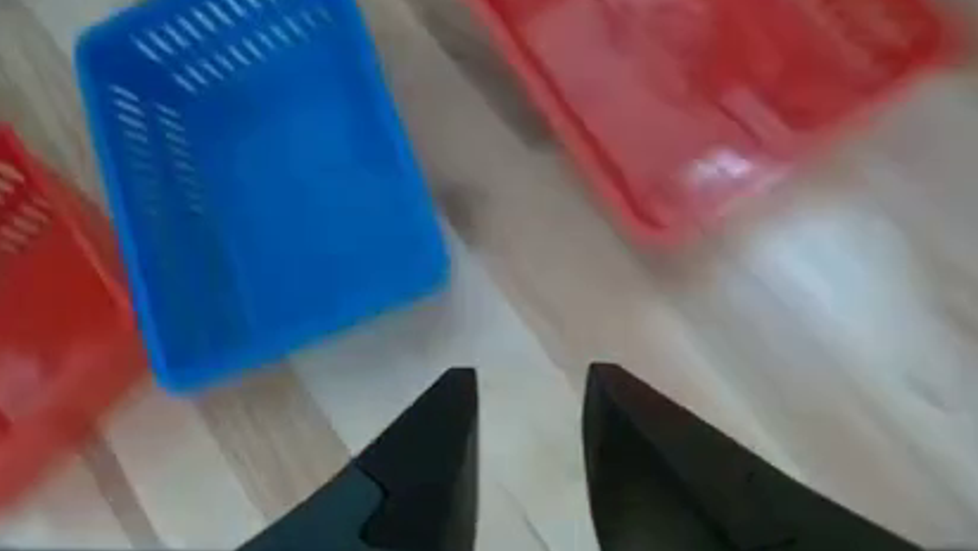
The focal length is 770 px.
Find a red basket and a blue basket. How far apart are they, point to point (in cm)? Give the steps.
Red basket: at (689, 3), depth ≈ 30.7 cm
Blue basket: at (264, 148), depth ≈ 34.2 cm
Gap in the image plane ≈ 18.6 cm
Depth gap = 34.2 - 30.7 = 3.5 cm
Total distance = sqrt(gap in the image plane^2 + depth gap^2) = sqrt(18.6^2 + 3.5^2) = 18.9 cm
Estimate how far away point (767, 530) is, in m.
0.06
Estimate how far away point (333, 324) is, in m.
0.26
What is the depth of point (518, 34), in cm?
32.2
